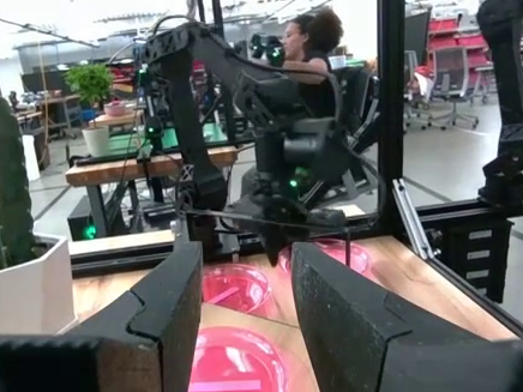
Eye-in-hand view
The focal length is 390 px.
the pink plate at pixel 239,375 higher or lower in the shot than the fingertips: lower
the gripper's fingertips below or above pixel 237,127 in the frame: below
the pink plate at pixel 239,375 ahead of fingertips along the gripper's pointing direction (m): 0.211
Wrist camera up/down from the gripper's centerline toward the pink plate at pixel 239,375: down
